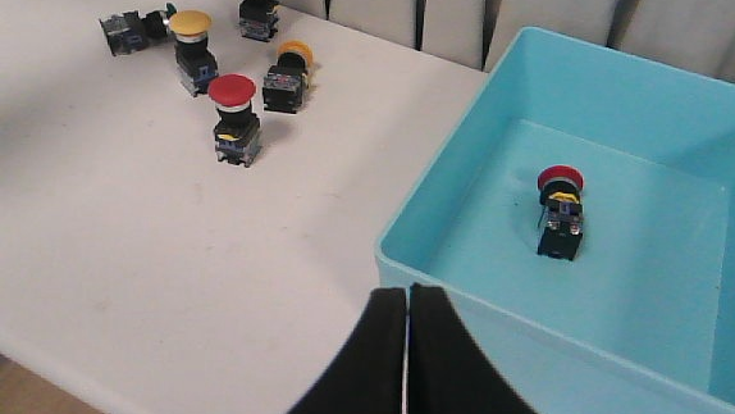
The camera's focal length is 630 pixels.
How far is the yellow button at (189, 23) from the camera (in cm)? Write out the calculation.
Actual size ≈ 3.6 cm
Edge pixels: (169, 23), (210, 23)
Apparent size = 210 - 169 = 41 px
Depth = focal length × actual size / apparent size = 630 × 3.6 / 41 = 55.3 cm
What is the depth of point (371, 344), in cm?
9.0
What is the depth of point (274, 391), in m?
0.416
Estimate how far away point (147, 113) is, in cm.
60.3
